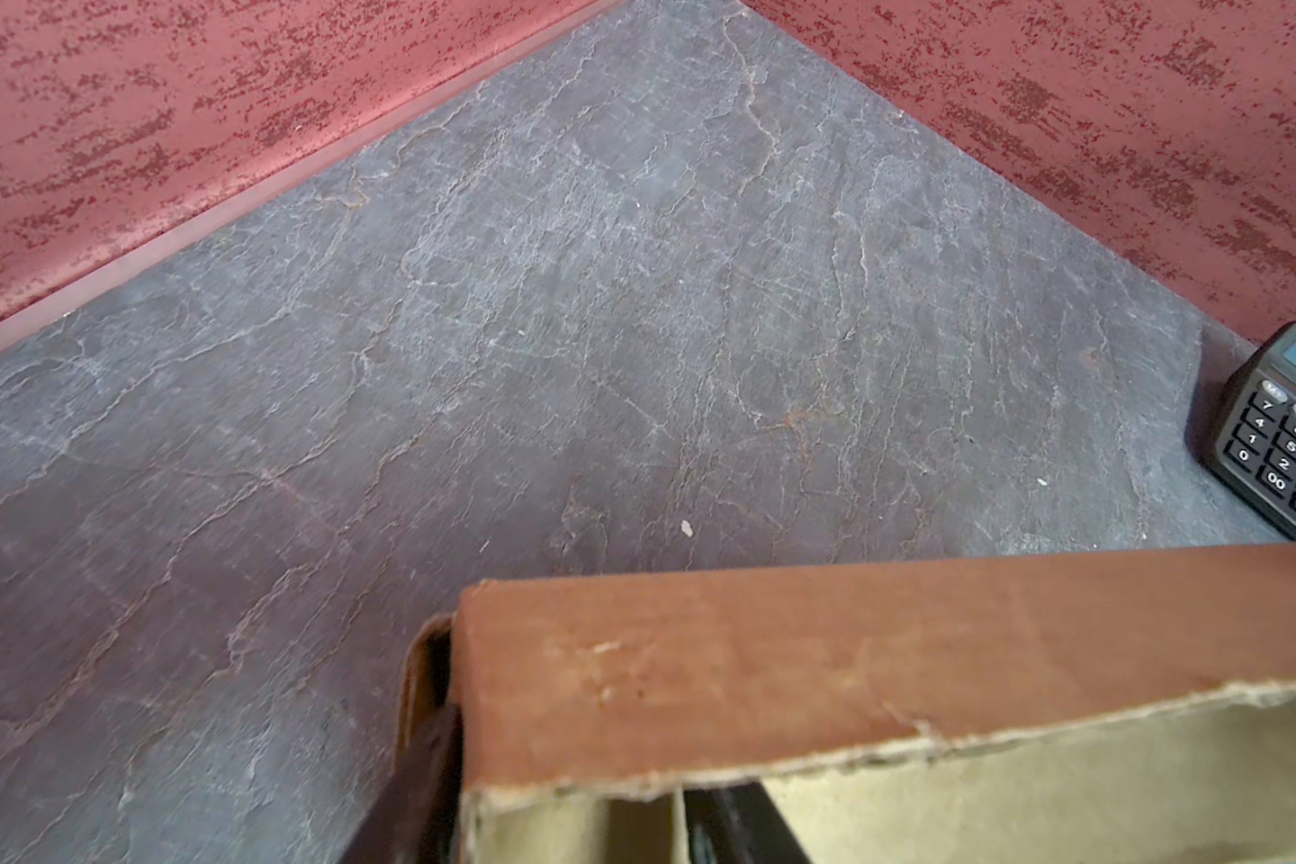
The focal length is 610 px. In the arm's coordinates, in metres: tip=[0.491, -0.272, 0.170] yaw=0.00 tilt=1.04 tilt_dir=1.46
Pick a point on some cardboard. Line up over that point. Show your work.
Cardboard: at (1032, 674)
Going straight down, the gripper lands at: (485, 781)
Gap right in the image ≈ 0.073 m
Gap up in the image ≈ 0.009 m
Image right, in the arm's axes = (cos(yaw), sin(yaw)) = (cos(0.00), sin(0.00)) = (1.000, 0.000)
Image up, in the arm's axes = (-sin(yaw), cos(yaw)) = (0.000, 1.000)
Move = gap right × image right + gap up × image up = 0.073 × (1.000, 0.000) + 0.009 × (0.000, 1.000) = (0.073, 0.009) m
Target = tip + move = (0.491, -0.272) + (0.073, 0.009) = (0.564, -0.263) m
Length of the move = √(0.073² + 0.009²) = 0.074 m
Lined up before the move (within 0.02 m)? 0.074 ≥ 0.02, so no
